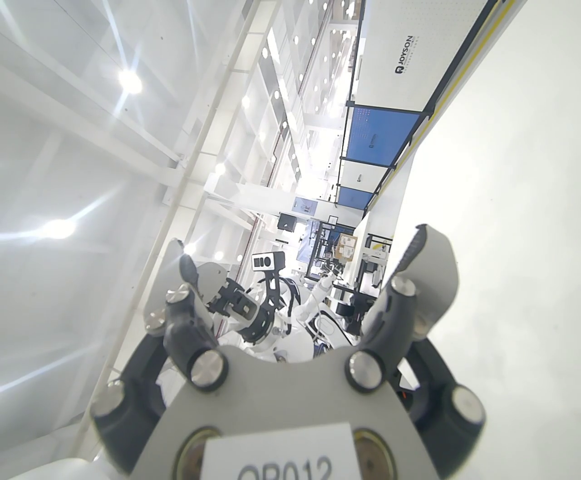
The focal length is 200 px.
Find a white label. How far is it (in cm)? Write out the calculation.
Position in the image: (321, 452)
Opposite edges: (204, 451), (355, 451)
Size in the image = 355 - 204 = 151 px
Actual size ~ 3.4 cm
Distance from the camera = focal length * actual size / size in the image = 200 * 3.4 / 151 = 4.5 cm
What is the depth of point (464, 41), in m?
1.667
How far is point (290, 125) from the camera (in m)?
5.200
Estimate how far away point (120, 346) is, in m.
3.343
